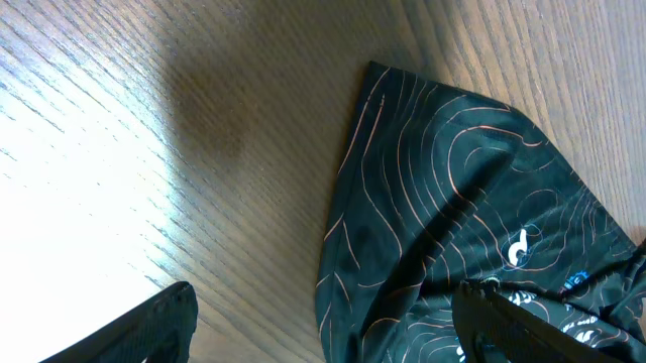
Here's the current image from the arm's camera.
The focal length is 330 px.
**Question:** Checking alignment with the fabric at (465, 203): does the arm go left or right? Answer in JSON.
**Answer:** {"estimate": "right"}

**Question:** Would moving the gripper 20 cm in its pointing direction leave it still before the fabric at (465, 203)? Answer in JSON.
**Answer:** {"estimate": false}

